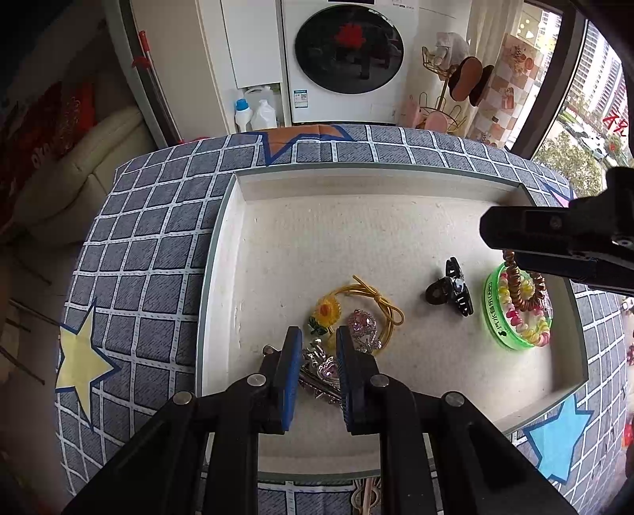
depth reading for the shallow cream tray near 237,253	7 inches.
depth reading for the sunflower near 326,311	6 inches.
camera-to-spot at pixel 143,300 distance	7 inches.
camera range to the pink jewelled clip near 363,326	6 inches.
the gold rack near 441,99 distance from viewpoint	36 inches.
distance from camera to the spot at pixel 152,147	35 inches.
foreground pick, the spot at pixel 317,91 vs the spot at pixel 136,285	The spot at pixel 136,285.
point-to-point distance the gold rack near 441,99–the pink jewelled clip near 363,326	53 inches.
